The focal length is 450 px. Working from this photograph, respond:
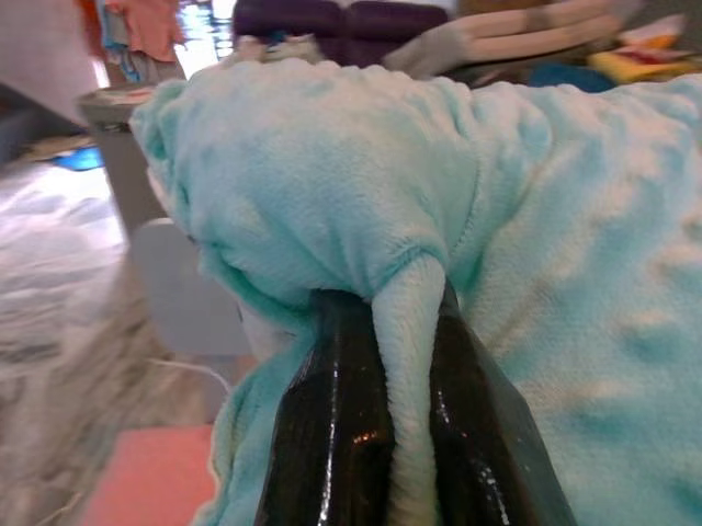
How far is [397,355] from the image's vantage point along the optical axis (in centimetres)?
6.5

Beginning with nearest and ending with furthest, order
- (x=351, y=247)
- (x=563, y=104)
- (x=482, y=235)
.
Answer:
(x=351, y=247)
(x=482, y=235)
(x=563, y=104)

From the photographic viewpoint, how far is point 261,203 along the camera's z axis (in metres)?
0.085

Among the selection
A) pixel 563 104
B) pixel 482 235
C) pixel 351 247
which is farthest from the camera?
pixel 563 104

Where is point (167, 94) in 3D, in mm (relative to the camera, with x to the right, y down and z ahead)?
(-61, -55, 144)

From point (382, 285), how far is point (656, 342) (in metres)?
0.060

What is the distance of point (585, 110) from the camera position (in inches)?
5.16

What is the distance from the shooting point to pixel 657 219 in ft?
0.351

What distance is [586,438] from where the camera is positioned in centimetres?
8.2

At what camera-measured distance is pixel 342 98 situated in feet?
0.313

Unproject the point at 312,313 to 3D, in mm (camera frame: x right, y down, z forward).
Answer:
(-8, 9, 82)

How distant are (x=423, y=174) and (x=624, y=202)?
0.189ft

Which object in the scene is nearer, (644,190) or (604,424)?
(604,424)

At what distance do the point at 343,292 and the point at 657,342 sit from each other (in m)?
0.065

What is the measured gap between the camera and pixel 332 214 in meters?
0.076

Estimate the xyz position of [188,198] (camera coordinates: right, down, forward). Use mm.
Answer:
(-42, -16, 114)

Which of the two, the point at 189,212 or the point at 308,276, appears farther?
the point at 189,212

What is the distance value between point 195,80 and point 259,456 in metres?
0.111

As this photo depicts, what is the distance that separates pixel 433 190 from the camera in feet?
0.283

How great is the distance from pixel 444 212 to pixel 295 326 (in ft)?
0.134

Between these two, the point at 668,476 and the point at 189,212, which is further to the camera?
the point at 189,212

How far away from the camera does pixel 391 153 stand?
0.081 metres

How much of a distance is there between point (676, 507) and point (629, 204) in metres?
0.065
